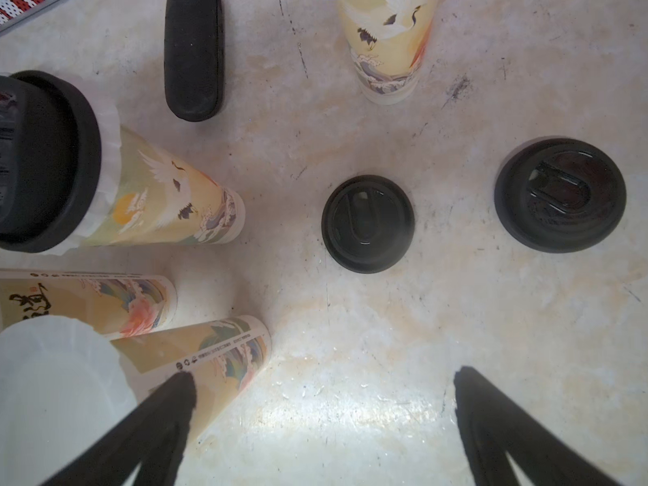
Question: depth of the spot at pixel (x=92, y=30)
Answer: 0.39 m.

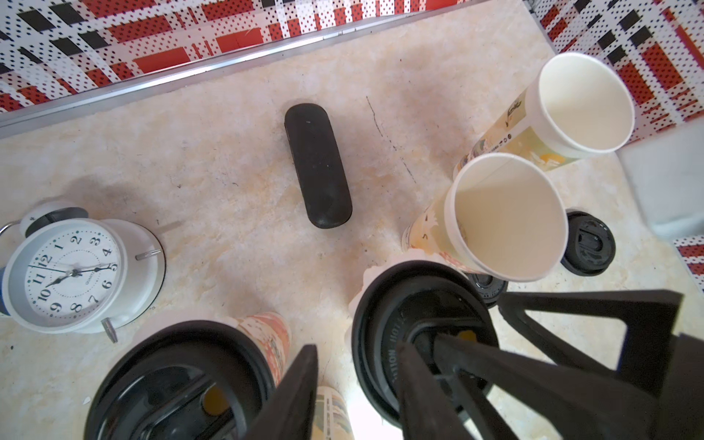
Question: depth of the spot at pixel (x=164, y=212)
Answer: 0.31 m.

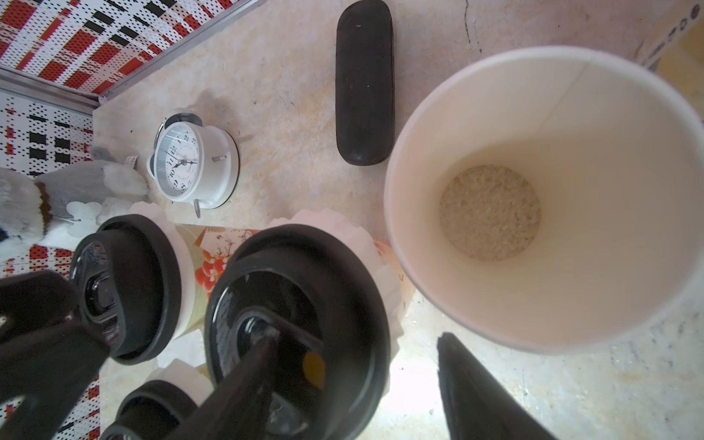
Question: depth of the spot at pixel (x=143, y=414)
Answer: 0.13 m.

